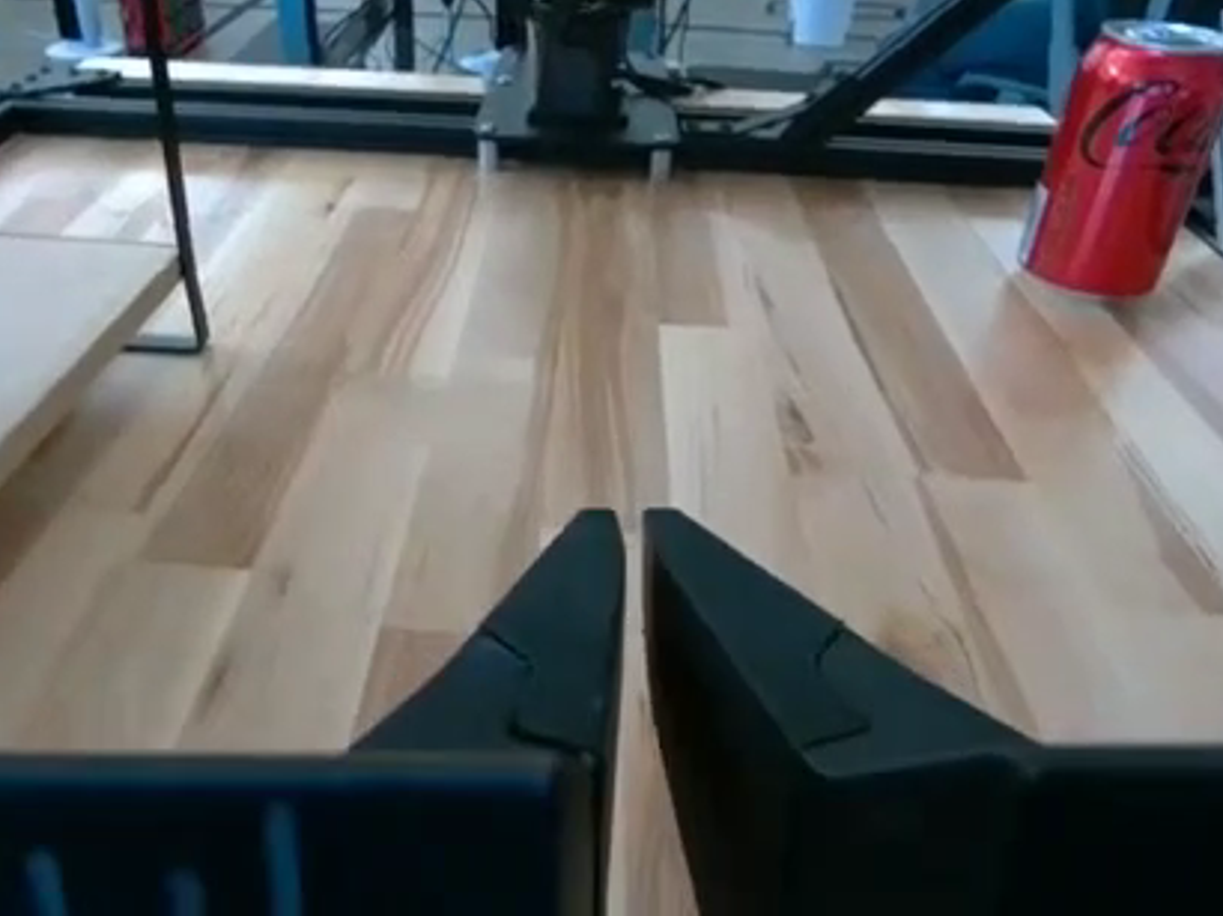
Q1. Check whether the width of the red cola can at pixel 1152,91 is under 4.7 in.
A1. Yes.

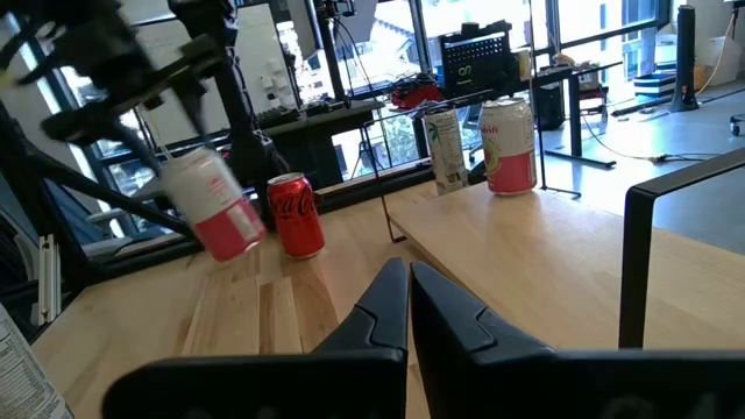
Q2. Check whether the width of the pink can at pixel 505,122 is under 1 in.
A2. No.

